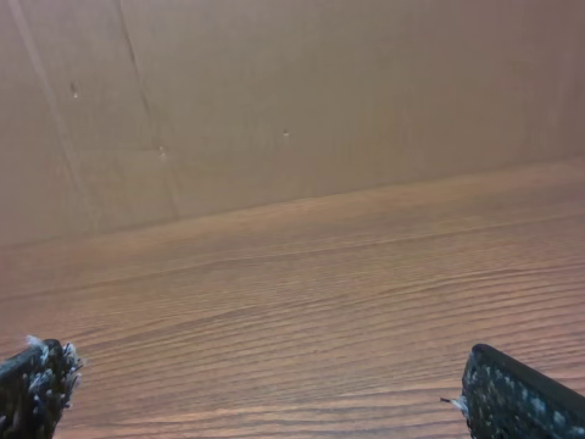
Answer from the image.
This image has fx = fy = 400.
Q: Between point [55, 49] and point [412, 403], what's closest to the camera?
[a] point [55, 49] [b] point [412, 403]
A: b
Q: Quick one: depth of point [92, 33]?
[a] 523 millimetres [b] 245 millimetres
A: a
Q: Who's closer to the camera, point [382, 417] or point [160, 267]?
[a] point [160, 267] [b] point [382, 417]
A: b
